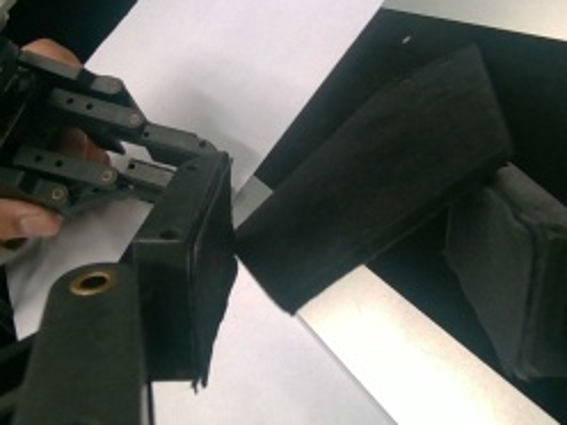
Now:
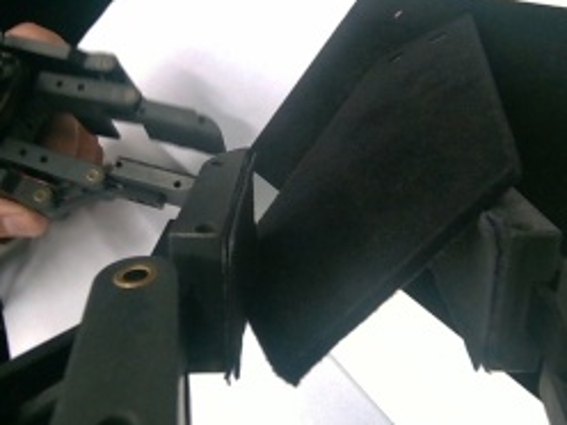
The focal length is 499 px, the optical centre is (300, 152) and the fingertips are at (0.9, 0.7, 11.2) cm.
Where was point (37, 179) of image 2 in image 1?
[52, 181]
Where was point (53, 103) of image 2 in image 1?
[64, 118]
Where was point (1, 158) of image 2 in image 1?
[17, 164]
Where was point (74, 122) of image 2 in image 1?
[83, 135]
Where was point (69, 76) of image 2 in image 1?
[79, 95]
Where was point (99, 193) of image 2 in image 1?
[113, 192]
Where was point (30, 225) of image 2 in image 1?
[47, 224]
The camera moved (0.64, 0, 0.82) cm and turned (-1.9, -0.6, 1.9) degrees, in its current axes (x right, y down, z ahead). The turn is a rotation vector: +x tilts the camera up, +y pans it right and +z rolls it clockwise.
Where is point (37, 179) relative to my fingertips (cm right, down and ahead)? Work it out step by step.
Match in image 1: (52, 181)
Lens distortion: small
Corrected for the turn = (52, 181) rotated by (1.9, 0.6, -1.9) degrees = (60, 172)
Disparity in x = 60 − 37 = 23 px
Pixels from centre = 60 − 300 = -240 px
Depth = (focal length × move right − pixels from centre × move ahead) ÷ disparity = (499 × 0.64 − (-240) × 0.82) ÷ 23 = (319.36 − (-196.8)) ÷ 23 = 516.16 ÷ 23 = 22.4 cm
Right of the camera = (x − centre x) × depth ÷ focal length = (37 − 300) × 22.4 ÷ 499 = -11.8 cm
Down from the camera = (y − centre y) × depth ÷ focal length = (179 − 152) × 22.4 ÷ 499 = 1.2 cm
Offset = (right, down, depth) − fingertips = (-11.8, 1.2, 22.4) − (0.9, 0.7, 11.2) = (-12.7, 0.5, 11.2) cm
Would the fingertips close on that exact spot? no
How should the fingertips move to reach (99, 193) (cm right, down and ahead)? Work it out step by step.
Match in image 1: (113, 192)
Lens distortion: small
Corrected for the turn = (113, 192) rotated by (1.9, 0.6, -1.9) degrees = (121, 181)
Disparity in x = 121 − 99 = 22 px
Pixels from centre = 121 − 300 = -179 px
Depth = (focal length × move right − pixels from centre × move ahead) ÷ disparity = (499 × 0.64 − (-179) × 0.82) ÷ 22 = (319.36 − (-146.78)) ÷ 22 = 466.14 ÷ 22 = 21.2 cm
Right of the camera = (x − centre x) × depth ÷ focal length = (99 − 300) × 21.2 ÷ 499 = -8.5 cm
Down from the camera = (y − centre y) × depth ÷ focal length = (193 − 152) × 21.2 ÷ 499 = 1.7 cm
Offset = (right, down, depth) − fingertips = (-8.5, 1.7, 21.2) − (0.9, 0.7, 11.2) = (-9.4, 1.0, 10.0) cm
Would the fingertips close on that exact spot? no
